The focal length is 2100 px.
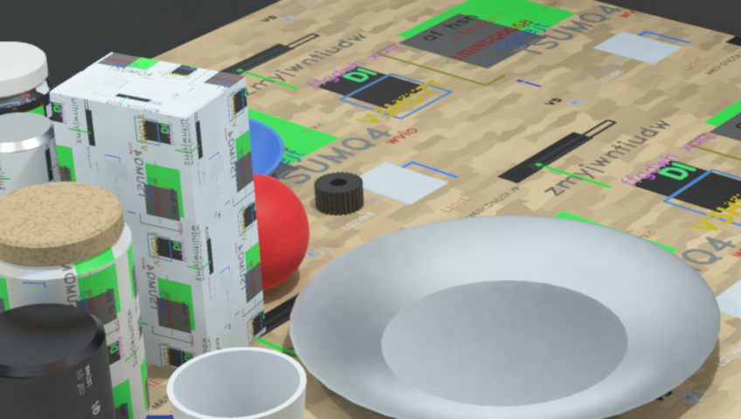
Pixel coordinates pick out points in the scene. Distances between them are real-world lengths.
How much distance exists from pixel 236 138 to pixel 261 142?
0.28 m

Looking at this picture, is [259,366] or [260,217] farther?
[260,217]

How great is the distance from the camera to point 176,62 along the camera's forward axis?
5.645ft

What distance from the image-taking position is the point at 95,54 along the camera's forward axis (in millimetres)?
3833

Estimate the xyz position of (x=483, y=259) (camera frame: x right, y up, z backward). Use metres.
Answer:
(0.074, -0.033, -1.374)

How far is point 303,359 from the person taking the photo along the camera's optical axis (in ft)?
4.09

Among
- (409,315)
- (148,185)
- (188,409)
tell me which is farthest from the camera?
(409,315)

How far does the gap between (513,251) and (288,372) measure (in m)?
0.30

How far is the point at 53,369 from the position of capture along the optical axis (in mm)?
1088

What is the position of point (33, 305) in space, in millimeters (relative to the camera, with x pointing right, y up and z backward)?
(-184, -52, -1144)

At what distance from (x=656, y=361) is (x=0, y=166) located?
0.41 meters

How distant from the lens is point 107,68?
126.3 centimetres

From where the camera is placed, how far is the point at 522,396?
4.050ft

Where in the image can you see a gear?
(339,194)

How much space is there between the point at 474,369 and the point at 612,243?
158 millimetres

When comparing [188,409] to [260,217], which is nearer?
[188,409]

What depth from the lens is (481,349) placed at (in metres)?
1.28

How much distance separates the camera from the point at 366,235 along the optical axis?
56.45 inches
